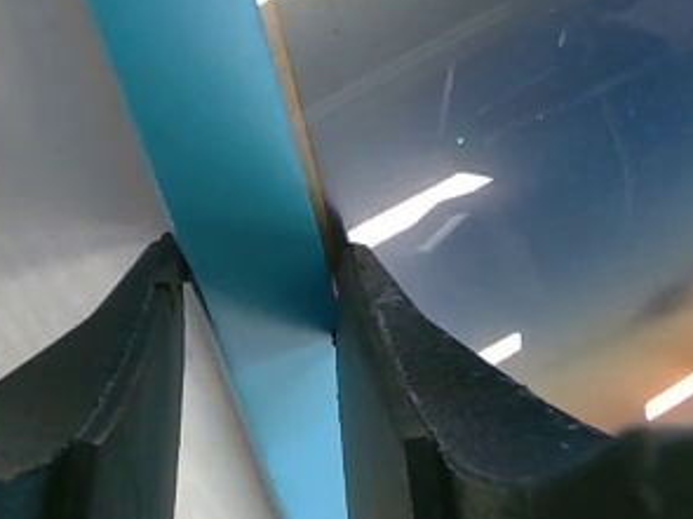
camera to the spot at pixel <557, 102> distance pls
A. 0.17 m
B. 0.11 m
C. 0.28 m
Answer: A
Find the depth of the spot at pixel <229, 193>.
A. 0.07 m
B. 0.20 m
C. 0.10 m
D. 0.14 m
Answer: D
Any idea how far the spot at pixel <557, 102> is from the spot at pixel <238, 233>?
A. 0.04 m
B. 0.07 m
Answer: B
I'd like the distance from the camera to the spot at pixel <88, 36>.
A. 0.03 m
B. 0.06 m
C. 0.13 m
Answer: C
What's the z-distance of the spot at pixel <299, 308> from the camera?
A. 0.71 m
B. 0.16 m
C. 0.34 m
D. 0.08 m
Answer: B
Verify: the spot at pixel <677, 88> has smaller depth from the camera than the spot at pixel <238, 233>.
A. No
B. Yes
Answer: A
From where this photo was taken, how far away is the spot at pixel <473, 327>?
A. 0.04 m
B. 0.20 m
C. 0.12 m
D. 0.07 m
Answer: B
